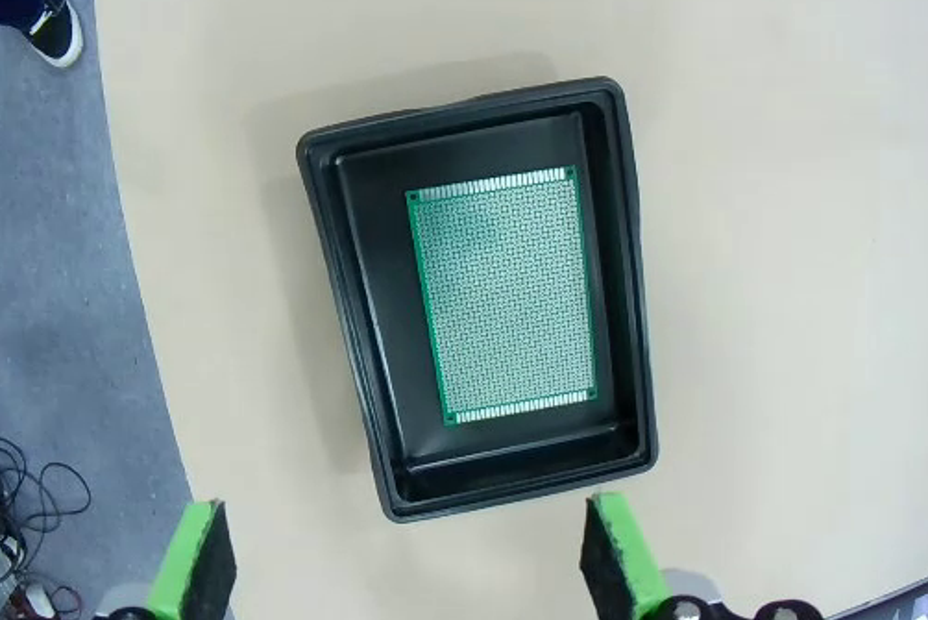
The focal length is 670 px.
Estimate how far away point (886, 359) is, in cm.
33.2
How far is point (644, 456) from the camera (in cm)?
30.9
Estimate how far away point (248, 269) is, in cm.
30.8
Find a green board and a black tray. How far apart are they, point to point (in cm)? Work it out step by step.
Green board: pixel (500, 241), depth: about 30.4 cm
Black tray: pixel (433, 465), depth: about 33.6 cm
Difference in the image plane: about 11.5 cm
Depth difference = 33.6 - 30.4 = 3.2 cm
Distance = sqrt(difference in the image plane^2 + depth difference^2) = sqrt(11.5^2 + 3.2^2) = 11.9 cm
